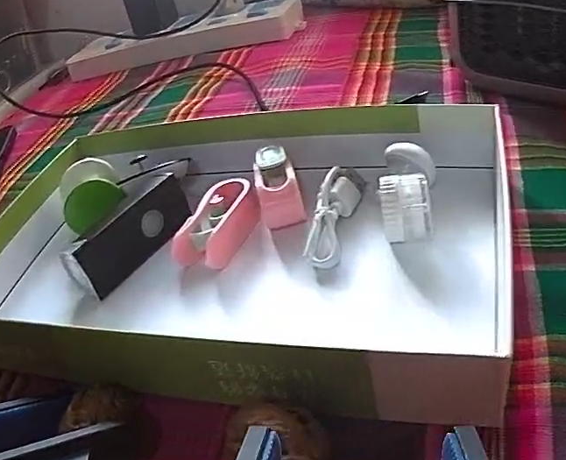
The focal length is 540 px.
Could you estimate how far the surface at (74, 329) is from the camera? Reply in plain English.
From the look of it, the surface at (74, 329) is 0.173 metres from the camera.
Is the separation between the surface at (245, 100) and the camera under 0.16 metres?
nope
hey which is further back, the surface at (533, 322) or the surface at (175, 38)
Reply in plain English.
In terms of distance to the camera, between the surface at (533, 322) and the surface at (175, 38) the larger belongs to the surface at (175, 38).
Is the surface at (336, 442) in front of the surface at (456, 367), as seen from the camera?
nope
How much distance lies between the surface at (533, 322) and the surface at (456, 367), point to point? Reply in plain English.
A string stretched from the surface at (533, 322) to the surface at (456, 367) would measure 0.062 metres.
